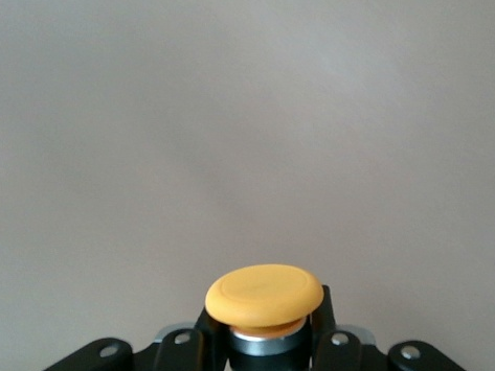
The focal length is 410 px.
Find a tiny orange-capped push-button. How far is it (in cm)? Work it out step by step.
Location: (264, 300)
Opposite edges: (205, 301), (320, 301)
Span in the image = 320 − 205 = 115 px
Real span ≈ 3.7 cm
Distance = focal length × real span ÷ span in the image = 410 × 3.7 ÷ 115 = 13.2 cm
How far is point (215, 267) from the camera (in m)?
0.437
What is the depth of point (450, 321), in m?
0.373
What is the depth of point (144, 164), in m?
0.463
